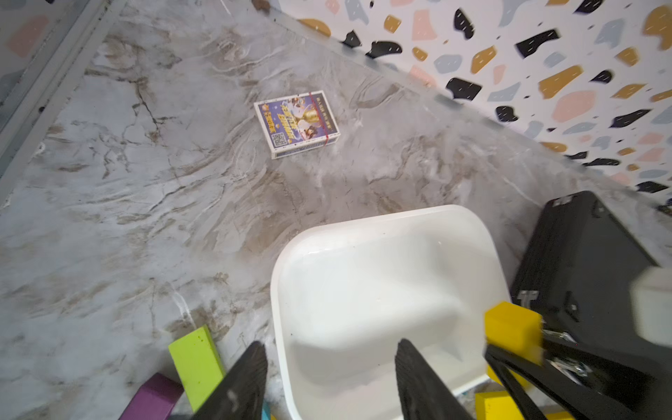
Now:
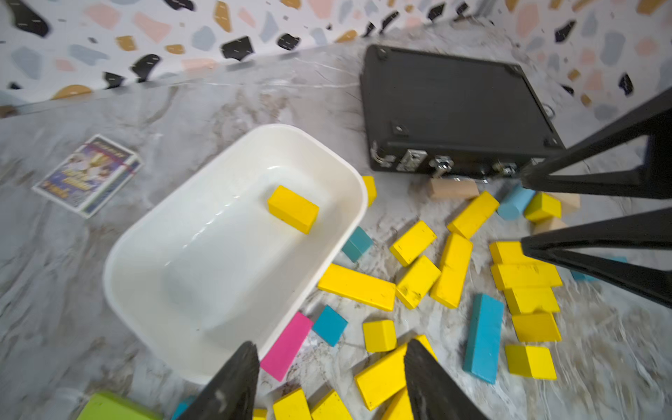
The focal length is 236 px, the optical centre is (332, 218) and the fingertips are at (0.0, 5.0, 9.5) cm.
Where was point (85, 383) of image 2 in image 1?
[195, 305]
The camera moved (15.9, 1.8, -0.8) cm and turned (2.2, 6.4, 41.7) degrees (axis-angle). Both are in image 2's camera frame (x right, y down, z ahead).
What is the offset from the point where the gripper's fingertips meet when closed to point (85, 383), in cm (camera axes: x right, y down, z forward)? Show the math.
In image 1: (195, 305)
Lens distortion: small
Without the rotation = (195, 305) rotated by (-2.2, -6.4, -41.7) degrees = (263, 404)
Shift in x = 263 - 85 = 178 px
Pixels from centre = 263 - 332 = -69 px
Depth = (focal length * move right - pixels from centre * move ahead) / shift = (236 * 15.9 - (-69) * (-0.8)) / 178 = (3752.4 - 55.2) / 178 = 3697.2 / 178 = 20.8 cm
Right of the camera ~ -21.8 cm
Down from the camera ~ 13.7 cm
From the fingertips = (right, down, depth) - fingertips = (-21.8, 13.7, 20.8) - (0.0, 5.0, 9.5) = (-21.8, 8.7, 11.3) cm
Would closing now pinch that exact spot? no
